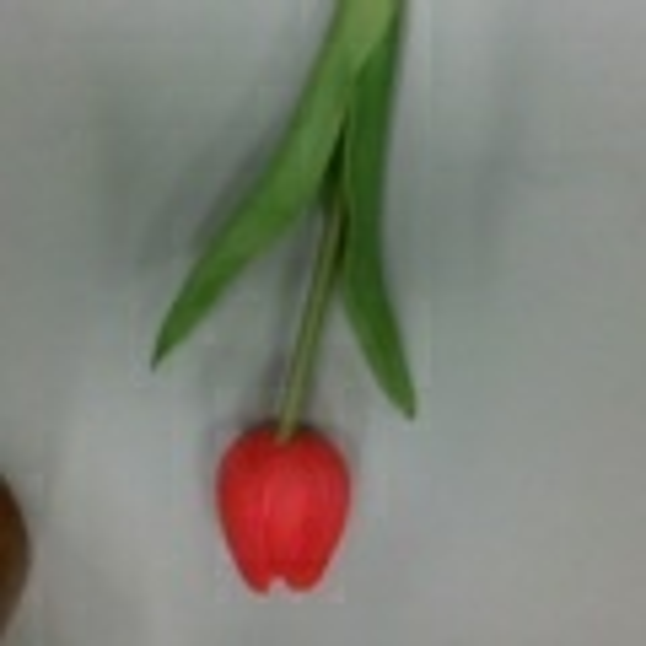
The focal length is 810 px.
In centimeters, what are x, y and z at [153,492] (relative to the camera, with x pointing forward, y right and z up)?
(23.2, -5.5, -4.1)

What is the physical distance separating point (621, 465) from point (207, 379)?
0.12 metres

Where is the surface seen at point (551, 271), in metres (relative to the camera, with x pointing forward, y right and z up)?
(0.207, 0.051, 0.019)

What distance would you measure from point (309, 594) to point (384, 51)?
0.16 metres

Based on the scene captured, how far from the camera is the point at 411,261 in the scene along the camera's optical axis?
20.6 centimetres

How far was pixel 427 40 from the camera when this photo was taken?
0.608 feet

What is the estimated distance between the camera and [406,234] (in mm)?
203

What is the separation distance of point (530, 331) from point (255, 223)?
0.258ft

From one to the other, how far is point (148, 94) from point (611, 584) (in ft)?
0.61

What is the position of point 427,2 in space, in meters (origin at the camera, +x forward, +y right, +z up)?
(0.182, 0.017, 0.077)

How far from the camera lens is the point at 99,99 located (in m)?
0.19

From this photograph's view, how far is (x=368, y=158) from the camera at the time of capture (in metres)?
0.18

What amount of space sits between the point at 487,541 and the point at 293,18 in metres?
0.15

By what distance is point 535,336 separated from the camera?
214 millimetres

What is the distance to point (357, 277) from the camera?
19.3 centimetres

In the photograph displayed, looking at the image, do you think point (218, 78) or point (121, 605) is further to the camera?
point (121, 605)

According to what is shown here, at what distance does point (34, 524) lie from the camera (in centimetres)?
23.6

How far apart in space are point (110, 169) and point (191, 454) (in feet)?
0.26

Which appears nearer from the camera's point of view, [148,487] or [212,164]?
[212,164]

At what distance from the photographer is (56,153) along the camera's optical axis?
196 mm

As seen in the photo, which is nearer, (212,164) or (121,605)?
(212,164)
